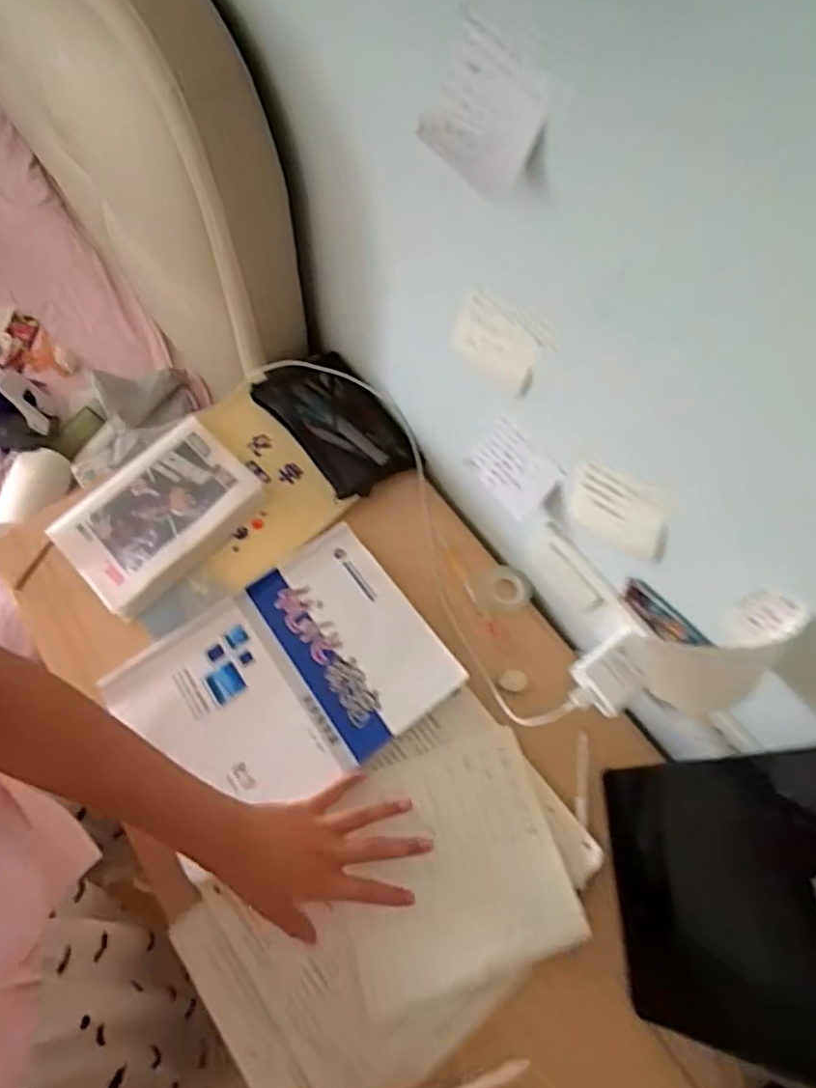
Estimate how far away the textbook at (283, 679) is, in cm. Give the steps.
Opposite edges: (177, 764), (405, 595)
True size ~ 27.5 cm
Apparent size = sqrt((405 - 177)**2 + (764 - 595)**2) = 284 px
Focal length ~ 660 px
Distance = focal length * true size / apparent size = 660 * 27.5 / 284 = 63.9 cm
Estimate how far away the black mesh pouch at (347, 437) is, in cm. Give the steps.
Opposite edges: (284, 360), (387, 481)
True size ~ 18.7 cm
Apparent size = sqrt((387 - 284)**2 + (481 - 360)**2) = 159 px
Distance = focal length * true size / apparent size = 660 * 18.7 / 159 = 77.6 cm
